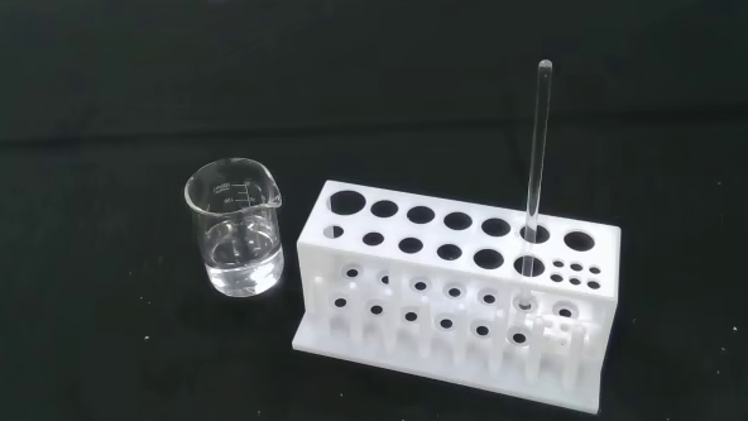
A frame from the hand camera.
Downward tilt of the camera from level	45 degrees
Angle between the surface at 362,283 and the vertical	17 degrees
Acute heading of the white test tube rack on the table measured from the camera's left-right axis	16 degrees
